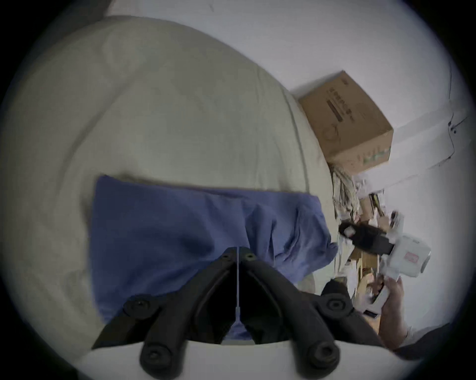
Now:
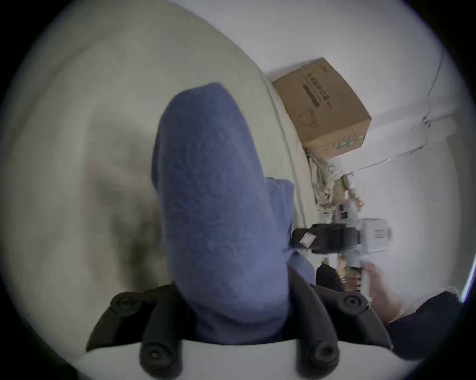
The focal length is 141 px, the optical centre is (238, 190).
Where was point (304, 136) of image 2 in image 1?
[328, 151]
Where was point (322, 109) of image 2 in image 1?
[345, 124]
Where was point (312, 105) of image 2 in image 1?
[335, 120]
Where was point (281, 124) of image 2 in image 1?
[300, 140]
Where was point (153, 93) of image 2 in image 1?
[183, 122]
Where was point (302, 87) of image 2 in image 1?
[325, 102]
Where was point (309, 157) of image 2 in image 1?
[332, 172]
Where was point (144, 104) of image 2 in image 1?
[177, 130]
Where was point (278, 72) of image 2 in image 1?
[302, 88]
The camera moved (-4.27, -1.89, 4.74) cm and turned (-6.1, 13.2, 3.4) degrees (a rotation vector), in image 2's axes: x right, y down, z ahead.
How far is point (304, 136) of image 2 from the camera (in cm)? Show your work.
Match in image 1: (328, 151)
Lens distortion: too large to triangulate
Depth by eye ≈ 74.5 cm
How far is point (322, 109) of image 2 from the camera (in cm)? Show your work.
Match in image 1: (345, 124)
Lens distortion: too large to triangulate
Depth by eye ≈ 66.3 cm
